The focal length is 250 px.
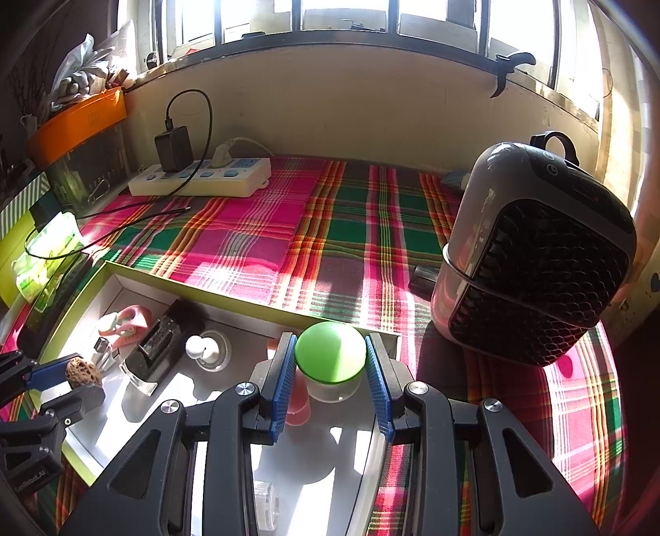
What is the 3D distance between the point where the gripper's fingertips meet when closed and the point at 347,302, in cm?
5.9

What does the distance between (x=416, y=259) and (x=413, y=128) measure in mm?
234

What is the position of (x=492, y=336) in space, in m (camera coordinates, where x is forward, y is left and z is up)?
(0.126, -0.099, -0.036)

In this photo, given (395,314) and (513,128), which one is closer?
(395,314)

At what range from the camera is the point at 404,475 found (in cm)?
10.1

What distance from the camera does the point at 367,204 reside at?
281 millimetres

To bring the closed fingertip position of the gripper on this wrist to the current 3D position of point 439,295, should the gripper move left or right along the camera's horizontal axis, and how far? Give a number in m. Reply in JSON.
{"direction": "right", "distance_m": 0.067}

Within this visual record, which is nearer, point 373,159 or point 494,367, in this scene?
point 494,367

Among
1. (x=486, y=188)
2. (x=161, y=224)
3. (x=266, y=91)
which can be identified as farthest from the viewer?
(x=266, y=91)

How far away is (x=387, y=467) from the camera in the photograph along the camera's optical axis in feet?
0.346

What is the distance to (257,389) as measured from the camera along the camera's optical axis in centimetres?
7.7

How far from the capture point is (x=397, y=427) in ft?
0.214

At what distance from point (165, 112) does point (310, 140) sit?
30.4 cm

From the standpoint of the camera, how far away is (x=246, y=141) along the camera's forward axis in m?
0.336

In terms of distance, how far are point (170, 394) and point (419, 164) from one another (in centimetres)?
42.2

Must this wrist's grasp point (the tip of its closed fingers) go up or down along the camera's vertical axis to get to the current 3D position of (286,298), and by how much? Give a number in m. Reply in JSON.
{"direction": "up", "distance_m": 0.020}

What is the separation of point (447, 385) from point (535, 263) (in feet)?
0.300

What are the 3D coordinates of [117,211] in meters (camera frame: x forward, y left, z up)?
(0.295, 0.339, 0.105)

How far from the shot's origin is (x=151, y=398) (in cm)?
12.2

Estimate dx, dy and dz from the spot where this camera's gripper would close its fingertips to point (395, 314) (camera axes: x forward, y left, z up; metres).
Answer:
(0.047, -0.047, 0.009)

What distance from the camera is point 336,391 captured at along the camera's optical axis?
0.361 ft

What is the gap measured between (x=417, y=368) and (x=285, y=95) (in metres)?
0.397

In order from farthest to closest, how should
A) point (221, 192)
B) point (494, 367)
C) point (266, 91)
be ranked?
point (266, 91) → point (221, 192) → point (494, 367)

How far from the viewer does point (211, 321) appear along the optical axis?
0.163m

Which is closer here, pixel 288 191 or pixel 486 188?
pixel 486 188

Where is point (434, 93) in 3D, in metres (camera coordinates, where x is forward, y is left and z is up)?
(0.271, -0.153, 0.263)

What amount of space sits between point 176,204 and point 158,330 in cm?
22.4
